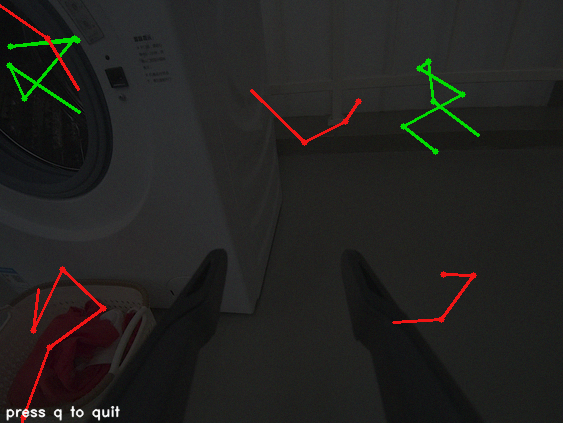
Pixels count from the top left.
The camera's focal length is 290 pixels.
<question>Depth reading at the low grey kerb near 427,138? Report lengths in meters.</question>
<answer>I'd say 0.984m.</answer>
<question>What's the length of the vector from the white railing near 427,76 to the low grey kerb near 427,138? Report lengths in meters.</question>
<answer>Best guess: 0.216m.</answer>
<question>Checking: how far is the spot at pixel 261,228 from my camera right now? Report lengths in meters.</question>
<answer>It's roughly 0.583m from the lens.</answer>
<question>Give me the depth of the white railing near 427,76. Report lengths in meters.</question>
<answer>Its depth is about 0.984m.</answer>
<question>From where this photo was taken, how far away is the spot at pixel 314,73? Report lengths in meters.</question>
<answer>Around 1.012m.</answer>
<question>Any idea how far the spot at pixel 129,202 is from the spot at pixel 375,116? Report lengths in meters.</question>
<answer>It comes to 0.999m.</answer>
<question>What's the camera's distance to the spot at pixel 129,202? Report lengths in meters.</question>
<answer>Roughly 0.414m from the viewpoint.</answer>
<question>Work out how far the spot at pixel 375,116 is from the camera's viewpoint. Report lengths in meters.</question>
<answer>1.133m, roughly.</answer>
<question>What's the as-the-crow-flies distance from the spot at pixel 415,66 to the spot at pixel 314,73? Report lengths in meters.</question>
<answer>Roughly 0.350m in a straight line.</answer>
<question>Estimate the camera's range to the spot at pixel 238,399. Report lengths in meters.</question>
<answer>I'd estimate 0.421m.</answer>
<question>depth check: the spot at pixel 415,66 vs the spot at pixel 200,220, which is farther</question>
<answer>Farther: the spot at pixel 415,66</answer>
